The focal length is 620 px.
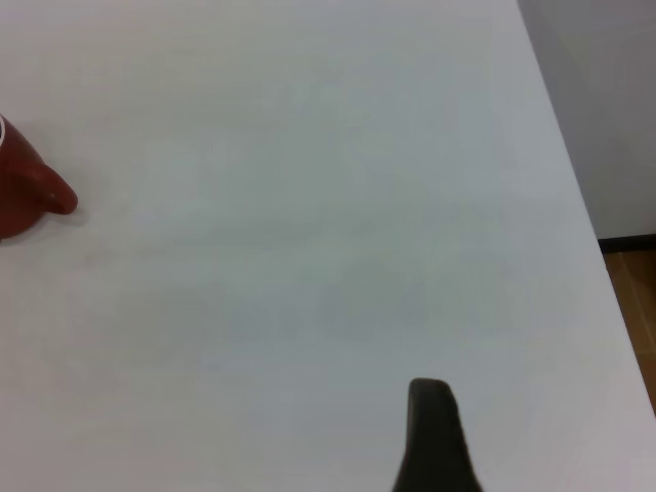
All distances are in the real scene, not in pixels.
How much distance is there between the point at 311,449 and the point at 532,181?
30.3cm

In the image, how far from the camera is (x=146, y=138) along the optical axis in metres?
0.592

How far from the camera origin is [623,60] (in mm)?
839

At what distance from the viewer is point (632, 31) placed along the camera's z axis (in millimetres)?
791

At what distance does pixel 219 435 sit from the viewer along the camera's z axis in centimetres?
45.7

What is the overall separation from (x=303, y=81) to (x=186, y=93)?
11.7 cm

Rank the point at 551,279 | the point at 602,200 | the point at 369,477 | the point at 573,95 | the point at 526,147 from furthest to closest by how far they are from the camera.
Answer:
the point at 602,200 > the point at 573,95 > the point at 526,147 > the point at 551,279 > the point at 369,477

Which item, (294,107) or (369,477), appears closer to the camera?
(369,477)

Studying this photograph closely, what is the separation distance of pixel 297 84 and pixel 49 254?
0.281 m

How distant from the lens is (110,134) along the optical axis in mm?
595

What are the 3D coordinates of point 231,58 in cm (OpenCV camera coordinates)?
(-9.3, -19.7, 64.1)

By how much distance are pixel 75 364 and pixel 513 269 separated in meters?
0.357

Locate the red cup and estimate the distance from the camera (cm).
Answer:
[25, 194], 51.2 cm

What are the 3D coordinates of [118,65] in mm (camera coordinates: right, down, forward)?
(-208, -190, 640)

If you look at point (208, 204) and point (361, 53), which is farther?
point (361, 53)

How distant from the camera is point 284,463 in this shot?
1.462ft

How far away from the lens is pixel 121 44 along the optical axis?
0.654 meters

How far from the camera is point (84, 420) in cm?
46.4
